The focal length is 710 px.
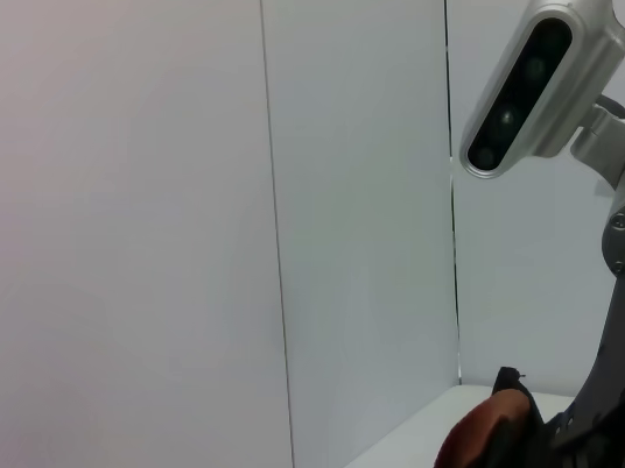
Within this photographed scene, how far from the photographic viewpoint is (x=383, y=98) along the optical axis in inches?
30.78

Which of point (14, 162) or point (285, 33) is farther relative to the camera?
point (285, 33)

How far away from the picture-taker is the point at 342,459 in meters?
0.724

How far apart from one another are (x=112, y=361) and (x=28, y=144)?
15.1 centimetres

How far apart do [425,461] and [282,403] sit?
0.633 ft

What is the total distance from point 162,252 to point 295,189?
17.3cm

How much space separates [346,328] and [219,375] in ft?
0.639

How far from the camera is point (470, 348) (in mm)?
968

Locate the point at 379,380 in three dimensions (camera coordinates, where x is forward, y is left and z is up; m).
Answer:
(0.786, -0.075, -0.163)

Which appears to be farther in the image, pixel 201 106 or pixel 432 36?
pixel 432 36

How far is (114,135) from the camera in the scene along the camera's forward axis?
0.477 m

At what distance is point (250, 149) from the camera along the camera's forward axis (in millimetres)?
593

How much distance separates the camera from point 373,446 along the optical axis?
0.777 m

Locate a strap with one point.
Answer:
(465,458)

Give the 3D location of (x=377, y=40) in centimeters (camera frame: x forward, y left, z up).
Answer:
(76.7, -6.9, 20.8)

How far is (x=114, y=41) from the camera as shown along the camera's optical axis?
477 millimetres

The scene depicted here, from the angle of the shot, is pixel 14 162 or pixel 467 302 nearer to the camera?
pixel 14 162

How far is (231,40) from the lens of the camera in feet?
1.881
